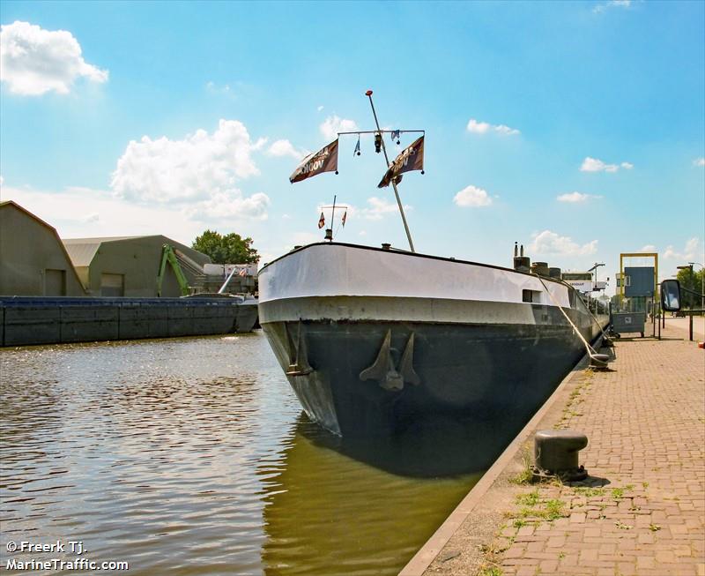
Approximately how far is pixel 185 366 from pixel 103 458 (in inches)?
517

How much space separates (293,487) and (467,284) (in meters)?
3.66

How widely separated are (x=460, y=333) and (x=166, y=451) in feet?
14.5

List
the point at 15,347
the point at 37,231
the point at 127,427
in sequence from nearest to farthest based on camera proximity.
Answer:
the point at 127,427
the point at 15,347
the point at 37,231

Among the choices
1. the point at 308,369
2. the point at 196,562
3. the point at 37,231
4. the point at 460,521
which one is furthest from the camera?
the point at 37,231

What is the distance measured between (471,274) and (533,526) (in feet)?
16.8

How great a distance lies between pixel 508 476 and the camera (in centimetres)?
541

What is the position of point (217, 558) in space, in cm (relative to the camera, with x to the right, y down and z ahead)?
(-114, 227, 534)

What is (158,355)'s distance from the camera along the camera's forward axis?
26.0m

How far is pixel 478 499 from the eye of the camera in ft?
15.8

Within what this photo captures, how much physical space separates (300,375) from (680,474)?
4709 mm

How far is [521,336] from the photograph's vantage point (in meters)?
10.1

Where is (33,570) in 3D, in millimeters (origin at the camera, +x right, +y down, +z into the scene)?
(-2587, 2284, 5156)

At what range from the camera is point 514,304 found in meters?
9.85

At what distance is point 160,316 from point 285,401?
30.0 meters

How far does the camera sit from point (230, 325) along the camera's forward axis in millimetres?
47906

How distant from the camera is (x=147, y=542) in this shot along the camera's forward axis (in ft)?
18.6

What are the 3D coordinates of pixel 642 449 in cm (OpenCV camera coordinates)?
(290, 161, 636)

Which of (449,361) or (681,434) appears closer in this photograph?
(681,434)

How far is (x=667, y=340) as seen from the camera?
78.1ft

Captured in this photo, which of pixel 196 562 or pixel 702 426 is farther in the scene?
pixel 702 426

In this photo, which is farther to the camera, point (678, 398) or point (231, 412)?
point (231, 412)

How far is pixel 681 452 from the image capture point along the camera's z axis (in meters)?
6.20
